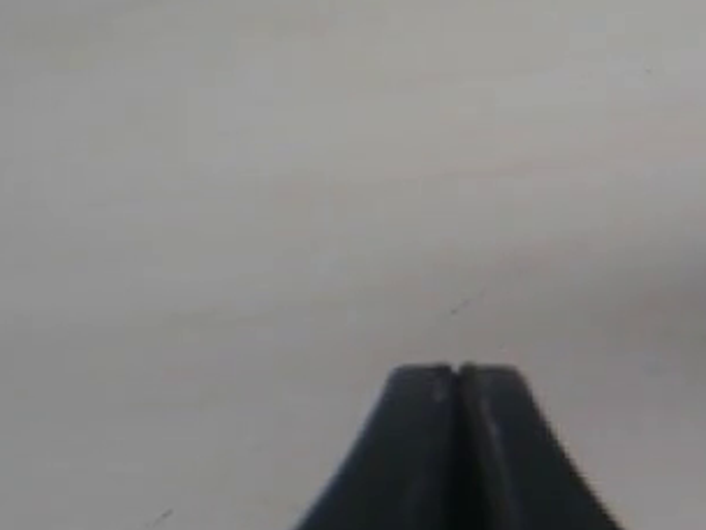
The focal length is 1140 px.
Estimate how far from the lens the surface at <329, 165> is. (Unit: inches) Tell me briefly. -> The scene depth at the surface at <329, 165> is 18.0 inches.
what is distance of the surface at <151, 308> to the camera
(Unit: inches) Use a full sentence. -> The surface at <151, 308> lies at roughly 16.2 inches from the camera.
How far does the camera sit from the surface at <200, 299>? (Unit: inches) Use a full sentence. -> The estimated depth of the surface at <200, 299> from the camera is 16.2 inches.
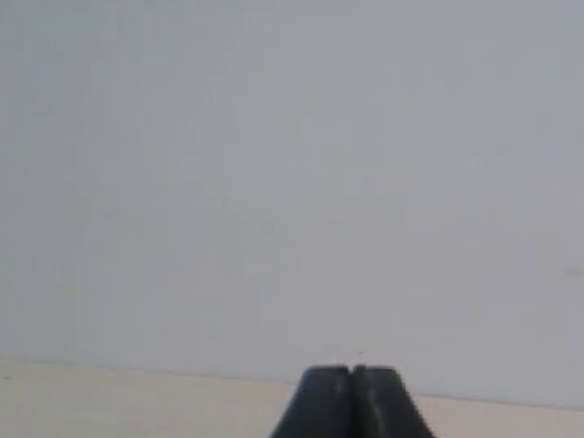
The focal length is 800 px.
Estimate how far from the lens the surface at <360, 419> is. (Unit: inches) Tell me briefly. -> The scene depth at the surface at <360, 419> is 3.9 inches.
what is distance of the surface at <243, 281> to the camera
(Unit: inches) Use a full sentence. -> The surface at <243, 281> lies at roughly 27.7 inches from the camera.
How far does the camera sit from the surface at <20, 358>? (Unit: inches) Use a full sentence. -> The estimated depth of the surface at <20, 358> from the camera is 29.8 inches.
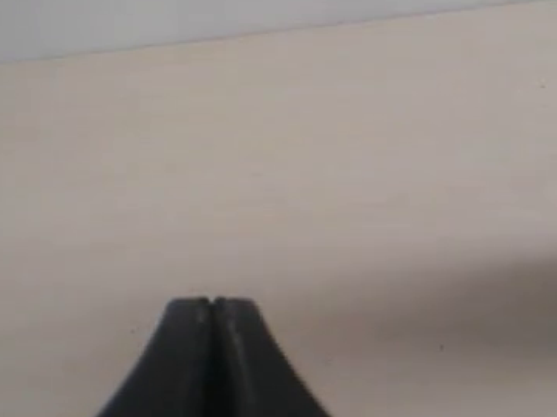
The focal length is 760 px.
Estimate how far from the lens the surface at <178, 232> is. (Unit: inches) Tell me briefly. -> The scene depth at the surface at <178, 232> is 17.6 inches.
what is distance of the surface at <395, 317> to the camera
(Unit: inches) Use a full sentence. -> The surface at <395, 317> lies at roughly 15.2 inches from the camera.
How far does the camera sit from the surface at <438, 249>? (Unit: inches) Use a full sentence. -> The estimated depth of the surface at <438, 249> from the camera is 16.8 inches.
